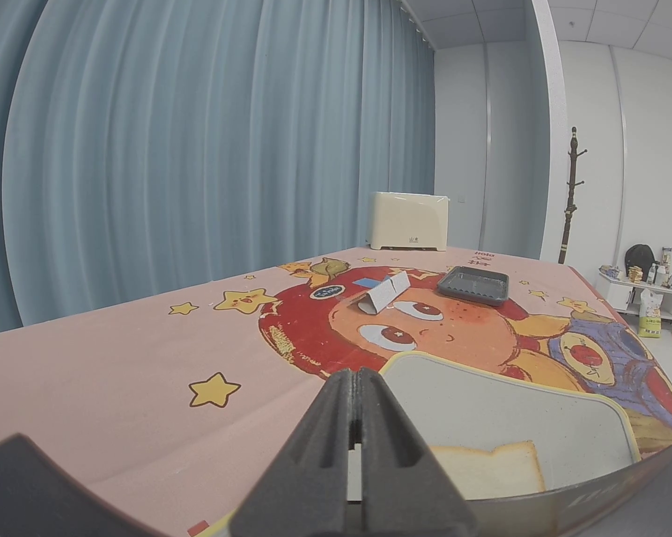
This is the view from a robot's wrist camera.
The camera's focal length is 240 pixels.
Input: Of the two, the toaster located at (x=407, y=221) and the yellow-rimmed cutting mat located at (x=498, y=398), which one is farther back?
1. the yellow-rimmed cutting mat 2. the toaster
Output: 2
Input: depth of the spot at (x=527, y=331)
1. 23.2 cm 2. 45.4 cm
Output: 1
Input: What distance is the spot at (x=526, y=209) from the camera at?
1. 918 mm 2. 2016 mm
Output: 2
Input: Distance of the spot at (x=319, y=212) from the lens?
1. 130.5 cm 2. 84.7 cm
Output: 1
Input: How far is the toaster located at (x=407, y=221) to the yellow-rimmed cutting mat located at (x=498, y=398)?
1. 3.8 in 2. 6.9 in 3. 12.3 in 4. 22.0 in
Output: 4
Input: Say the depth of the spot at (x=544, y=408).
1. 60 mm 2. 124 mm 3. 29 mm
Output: 2
